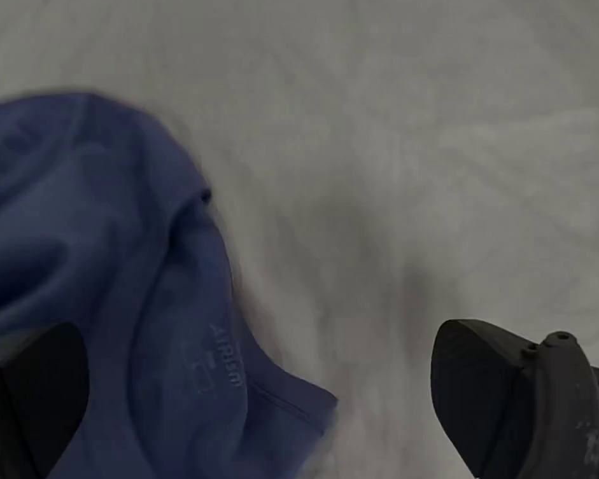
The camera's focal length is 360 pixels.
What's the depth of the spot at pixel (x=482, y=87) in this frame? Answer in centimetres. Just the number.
22.3
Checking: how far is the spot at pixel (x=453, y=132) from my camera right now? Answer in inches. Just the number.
8.0
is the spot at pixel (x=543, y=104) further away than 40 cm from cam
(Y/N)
N.
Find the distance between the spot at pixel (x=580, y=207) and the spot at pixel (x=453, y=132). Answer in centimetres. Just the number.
9.5
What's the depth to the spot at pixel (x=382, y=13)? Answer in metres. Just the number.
0.267
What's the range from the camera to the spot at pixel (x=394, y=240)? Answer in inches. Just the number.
6.9
